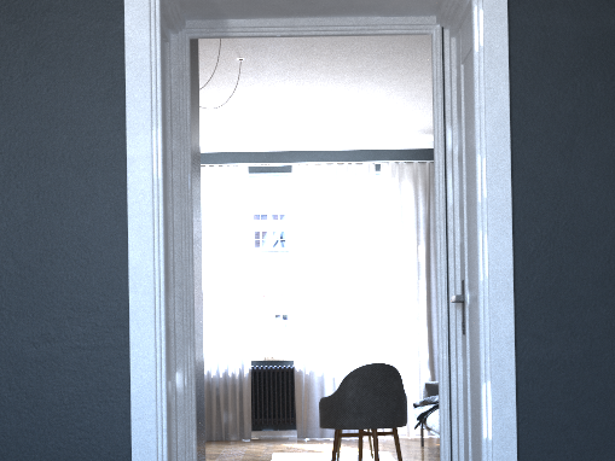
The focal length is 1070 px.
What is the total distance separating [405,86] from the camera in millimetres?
8710

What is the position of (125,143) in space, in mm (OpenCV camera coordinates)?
(-562, -267, 3341)

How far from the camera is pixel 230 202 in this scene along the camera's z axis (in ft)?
35.7

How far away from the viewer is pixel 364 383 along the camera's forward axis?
725cm

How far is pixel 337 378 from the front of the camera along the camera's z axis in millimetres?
10682

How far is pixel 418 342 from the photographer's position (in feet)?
35.2

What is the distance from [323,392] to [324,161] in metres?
2.38

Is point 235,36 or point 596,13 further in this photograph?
point 235,36

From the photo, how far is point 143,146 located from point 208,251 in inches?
296

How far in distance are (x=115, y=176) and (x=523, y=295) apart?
51.6 inches

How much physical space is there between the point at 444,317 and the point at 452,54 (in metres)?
1.03

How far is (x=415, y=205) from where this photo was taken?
10888 millimetres

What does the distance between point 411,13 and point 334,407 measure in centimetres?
367

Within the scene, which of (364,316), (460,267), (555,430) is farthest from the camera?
(364,316)

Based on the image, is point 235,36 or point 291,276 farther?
point 291,276

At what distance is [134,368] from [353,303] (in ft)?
24.8

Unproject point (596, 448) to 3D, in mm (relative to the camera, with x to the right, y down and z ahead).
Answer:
(890, 670, 3253)

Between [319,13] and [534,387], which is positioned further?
[319,13]

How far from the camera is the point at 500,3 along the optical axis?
337 cm

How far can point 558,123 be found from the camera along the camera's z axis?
11.0 feet

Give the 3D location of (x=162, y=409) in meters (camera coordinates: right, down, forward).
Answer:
(-0.44, 0.55, 3.25)

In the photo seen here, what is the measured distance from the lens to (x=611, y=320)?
10.8 feet

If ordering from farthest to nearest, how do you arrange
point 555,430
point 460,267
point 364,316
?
point 364,316, point 460,267, point 555,430
